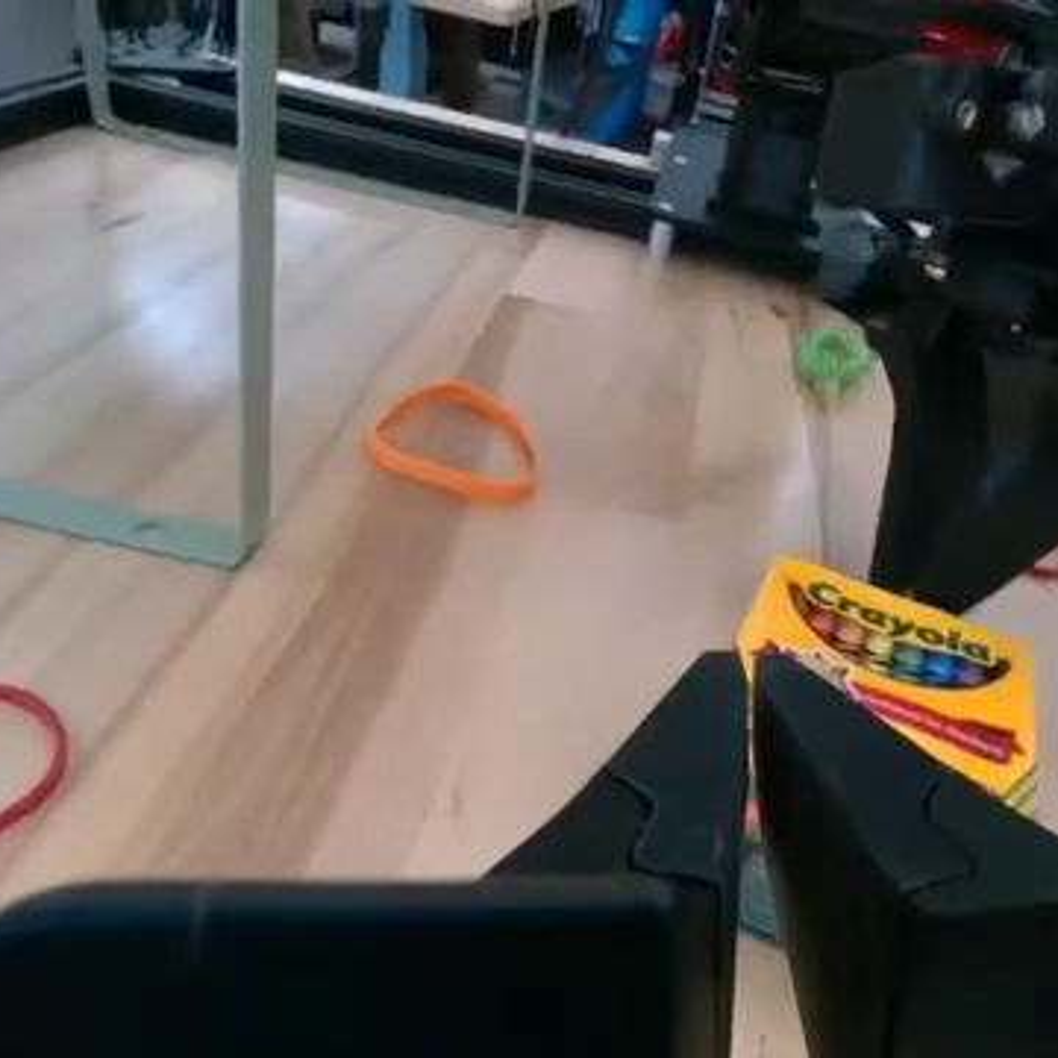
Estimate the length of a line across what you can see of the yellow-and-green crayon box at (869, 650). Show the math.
Real size ≈ 7.2 cm
Edge pixels: (757, 593), (1035, 734)
Apparent size = √((1035 - 757)² + (734 - 593)²) = 312 px
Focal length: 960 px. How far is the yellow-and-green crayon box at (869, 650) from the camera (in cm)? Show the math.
Distance = focal length × real size / apparent size = 960 × 7.2 / 312 = 22.2 cm
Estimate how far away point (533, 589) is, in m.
0.27
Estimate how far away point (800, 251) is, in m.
0.51
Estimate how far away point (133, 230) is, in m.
0.40
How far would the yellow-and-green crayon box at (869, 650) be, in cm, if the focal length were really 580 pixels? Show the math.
Distance = focal length × real size / apparent size = 580 × 7.2 / 312 = 13.4 cm
